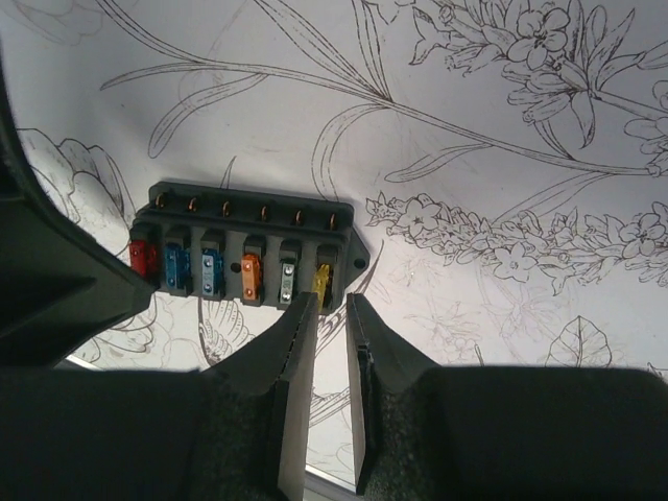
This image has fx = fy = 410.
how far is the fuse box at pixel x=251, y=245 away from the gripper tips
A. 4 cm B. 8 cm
A. 4 cm
